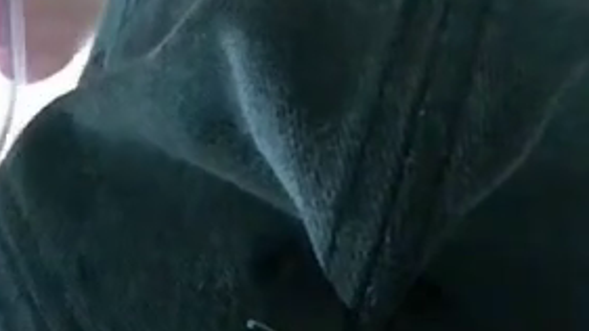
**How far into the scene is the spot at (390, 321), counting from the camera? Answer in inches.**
approx. 3.2 in

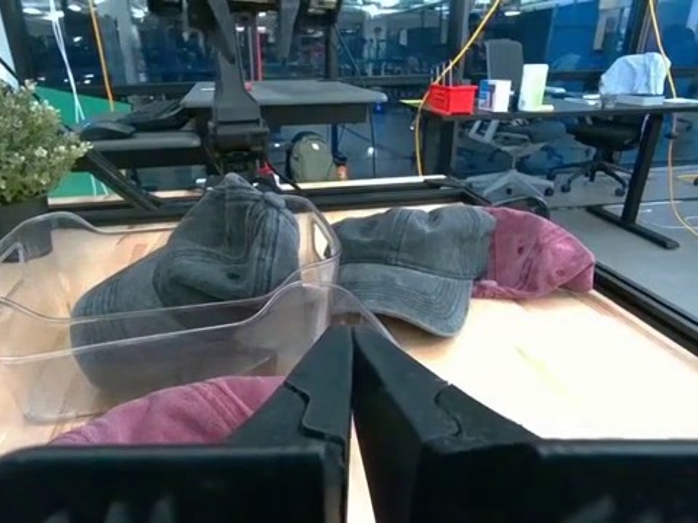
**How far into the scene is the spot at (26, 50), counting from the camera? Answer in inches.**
approx. 125.7 in

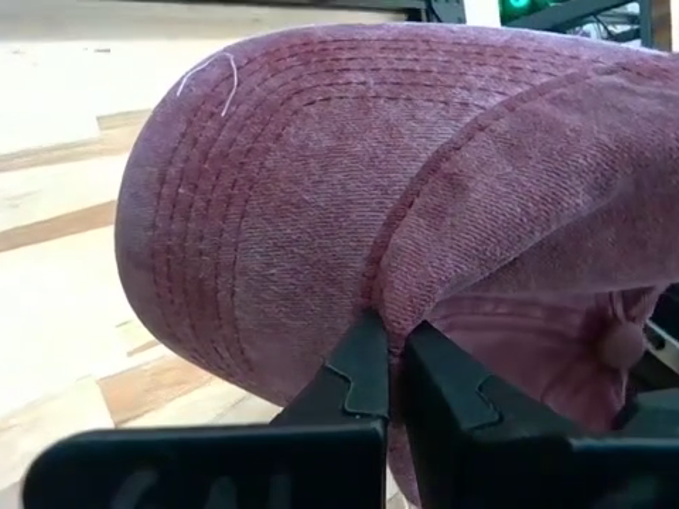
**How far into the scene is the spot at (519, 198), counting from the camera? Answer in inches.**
approx. 3.7 in

